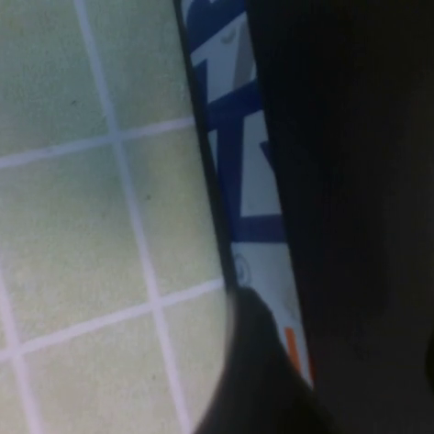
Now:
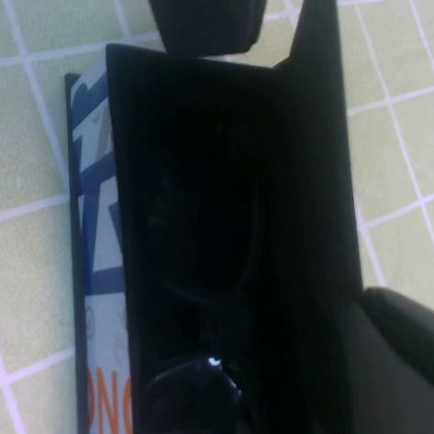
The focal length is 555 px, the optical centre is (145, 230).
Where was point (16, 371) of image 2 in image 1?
[169, 295]
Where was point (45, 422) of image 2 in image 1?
[194, 352]
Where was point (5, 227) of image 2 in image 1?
[166, 137]
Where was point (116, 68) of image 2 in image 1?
moved
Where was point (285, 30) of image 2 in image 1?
out of view
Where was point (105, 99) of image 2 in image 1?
moved
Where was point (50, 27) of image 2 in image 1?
out of view
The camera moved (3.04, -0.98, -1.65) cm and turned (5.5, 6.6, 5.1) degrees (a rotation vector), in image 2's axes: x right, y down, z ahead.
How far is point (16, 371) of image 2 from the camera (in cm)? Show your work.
In image 1: (169, 295)
Lens distortion: small
With the camera's turn undone = (169, 295) rotated by (-5.5, -6.6, -5.1) degrees = (113, 350)
Parallax in x = 113 - 16 = 97 px
Pixels from centre = 113 - 145 = -32 px
Depth = (focal length × move right - pixels from centre × move ahead) / parallax = (555 × 3.04 - (-32) × (-1.65)) / 97 = (1687.2 - 52.8) / 97 = 1634.4 / 97 = 16.8 cm
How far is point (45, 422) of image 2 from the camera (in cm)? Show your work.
In image 1: (194, 352)
Lens distortion: small
With the camera's turn undone = (194, 352) rotated by (-5.5, -6.6, -5.1) degrees = (144, 406)
Parallax in x = 144 - 45 = 99 px
Pixels from centre = 144 - 145 = -1 px
Depth = (focal length × move right - pixels from centre × move ahead) / parallax = (555 × 3.04 - (-1) × (-1.65)) / 99 = (1687.2 - 1.65) / 99 = 1685.55 / 99 = 17.0 cm
